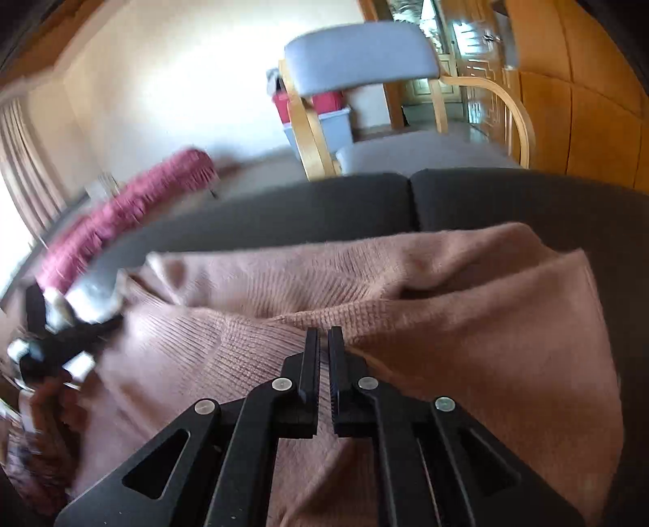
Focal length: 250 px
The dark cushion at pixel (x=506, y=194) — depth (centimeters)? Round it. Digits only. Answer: 23
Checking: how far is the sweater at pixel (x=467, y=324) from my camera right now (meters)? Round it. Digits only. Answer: 0.14
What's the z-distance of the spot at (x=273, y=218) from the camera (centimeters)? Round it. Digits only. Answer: 31
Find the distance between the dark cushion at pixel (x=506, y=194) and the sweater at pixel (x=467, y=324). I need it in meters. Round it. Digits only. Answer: 0.20
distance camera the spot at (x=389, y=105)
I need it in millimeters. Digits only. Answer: 1896
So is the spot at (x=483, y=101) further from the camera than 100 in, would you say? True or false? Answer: False.
